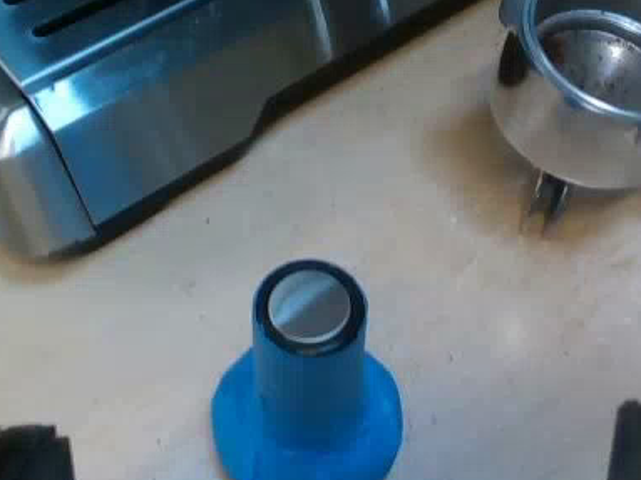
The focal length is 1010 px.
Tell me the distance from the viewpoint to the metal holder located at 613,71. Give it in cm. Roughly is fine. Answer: Approx. 29 cm
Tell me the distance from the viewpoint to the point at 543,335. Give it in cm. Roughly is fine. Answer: Approx. 29 cm
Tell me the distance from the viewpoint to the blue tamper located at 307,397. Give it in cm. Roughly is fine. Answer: Approx. 22 cm
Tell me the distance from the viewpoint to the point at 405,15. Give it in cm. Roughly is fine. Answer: Approx. 33 cm
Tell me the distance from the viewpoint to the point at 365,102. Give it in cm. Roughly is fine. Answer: Approx. 34 cm
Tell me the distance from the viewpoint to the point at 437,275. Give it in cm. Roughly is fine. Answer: Approx. 30 cm
